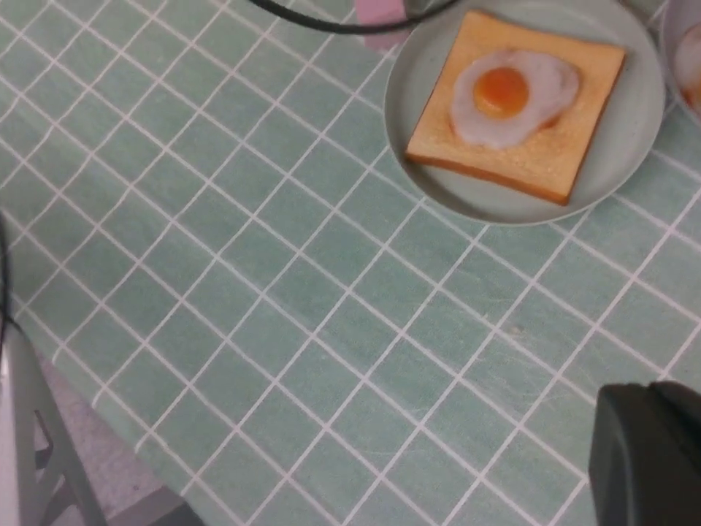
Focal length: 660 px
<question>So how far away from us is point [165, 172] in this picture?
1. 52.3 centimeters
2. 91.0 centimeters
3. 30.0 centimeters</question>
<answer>1</answer>
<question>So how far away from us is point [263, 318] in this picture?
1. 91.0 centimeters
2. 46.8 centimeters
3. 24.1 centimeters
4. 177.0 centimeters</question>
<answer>2</answer>
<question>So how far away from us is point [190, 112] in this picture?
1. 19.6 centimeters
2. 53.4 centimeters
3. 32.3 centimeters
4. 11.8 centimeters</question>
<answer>2</answer>
